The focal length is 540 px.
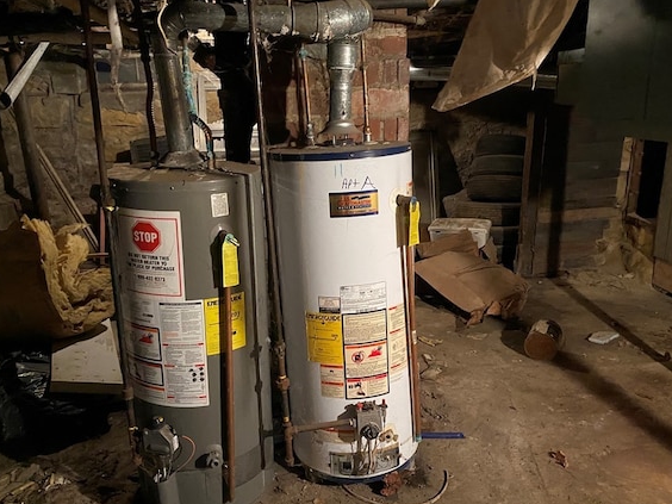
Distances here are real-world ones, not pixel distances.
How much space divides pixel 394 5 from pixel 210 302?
47.1 inches

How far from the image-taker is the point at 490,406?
7.52ft

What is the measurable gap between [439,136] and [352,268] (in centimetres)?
415

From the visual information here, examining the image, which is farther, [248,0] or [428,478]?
[428,478]

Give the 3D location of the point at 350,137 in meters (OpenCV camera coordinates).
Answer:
(0.05, -0.38, 1.81)

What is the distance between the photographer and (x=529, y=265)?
13.7 ft

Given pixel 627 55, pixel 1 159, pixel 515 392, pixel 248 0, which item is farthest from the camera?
pixel 1 159

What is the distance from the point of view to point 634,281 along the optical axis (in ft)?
13.1

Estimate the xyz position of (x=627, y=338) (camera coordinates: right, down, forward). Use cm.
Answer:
(161, 48, 298)

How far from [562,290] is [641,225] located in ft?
2.77

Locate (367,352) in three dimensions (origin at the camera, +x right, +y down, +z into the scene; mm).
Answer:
(97, 310, 1658)

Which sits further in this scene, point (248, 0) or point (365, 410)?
point (365, 410)

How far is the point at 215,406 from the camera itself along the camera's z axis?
1588 millimetres

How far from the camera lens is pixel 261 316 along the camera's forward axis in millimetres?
1657

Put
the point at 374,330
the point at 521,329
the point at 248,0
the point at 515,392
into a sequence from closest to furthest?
the point at 248,0 < the point at 374,330 < the point at 515,392 < the point at 521,329

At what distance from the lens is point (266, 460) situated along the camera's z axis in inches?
68.9

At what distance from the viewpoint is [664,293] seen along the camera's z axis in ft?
12.3

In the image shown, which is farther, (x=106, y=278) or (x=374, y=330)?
(x=106, y=278)

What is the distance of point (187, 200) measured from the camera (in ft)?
4.69

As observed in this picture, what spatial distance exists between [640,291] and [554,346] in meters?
1.51

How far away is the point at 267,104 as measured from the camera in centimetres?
202

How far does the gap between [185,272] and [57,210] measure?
3953 millimetres

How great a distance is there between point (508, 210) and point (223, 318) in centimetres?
321
